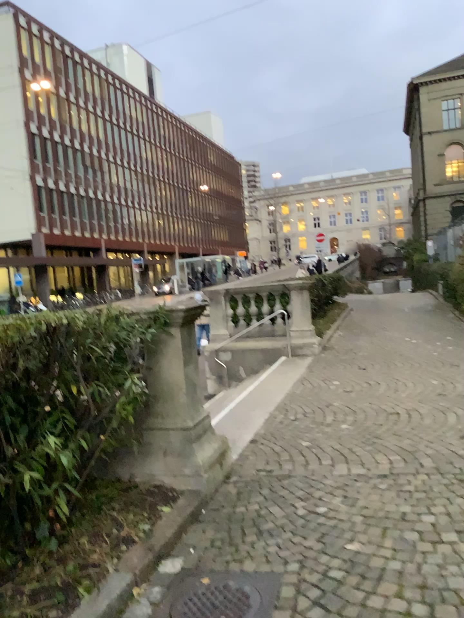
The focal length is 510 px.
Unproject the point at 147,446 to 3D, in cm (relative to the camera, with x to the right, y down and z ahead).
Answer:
(-64, 110, 389)

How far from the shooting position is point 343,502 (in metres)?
3.48

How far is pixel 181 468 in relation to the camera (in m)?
3.90

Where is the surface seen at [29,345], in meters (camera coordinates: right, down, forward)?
(-1.13, 0.24, 2.86)

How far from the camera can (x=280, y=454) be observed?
4523 millimetres

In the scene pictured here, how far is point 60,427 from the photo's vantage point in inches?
119

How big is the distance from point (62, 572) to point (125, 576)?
1.09 feet

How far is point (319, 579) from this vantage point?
8.73 ft

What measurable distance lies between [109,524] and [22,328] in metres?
1.44

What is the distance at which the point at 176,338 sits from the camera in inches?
155

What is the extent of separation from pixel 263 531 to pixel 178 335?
4.98 feet

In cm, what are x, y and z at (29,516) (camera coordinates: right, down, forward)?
(-119, 126, 301)

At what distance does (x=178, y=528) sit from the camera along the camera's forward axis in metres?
3.30

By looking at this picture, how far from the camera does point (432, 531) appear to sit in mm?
2967

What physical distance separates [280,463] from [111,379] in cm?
174

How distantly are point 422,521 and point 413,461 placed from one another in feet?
3.24

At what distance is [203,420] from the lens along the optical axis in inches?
163
